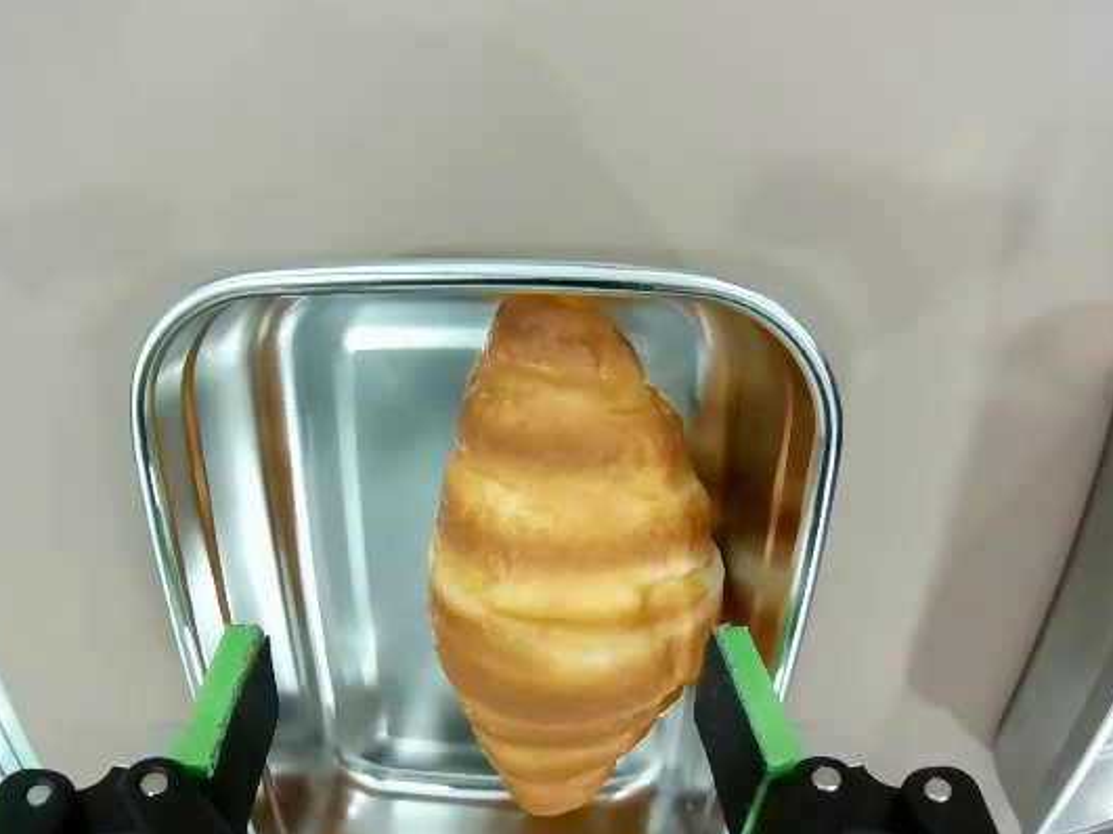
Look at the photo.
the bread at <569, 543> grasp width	6.4 centimetres.
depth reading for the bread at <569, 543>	14.9 centimetres.
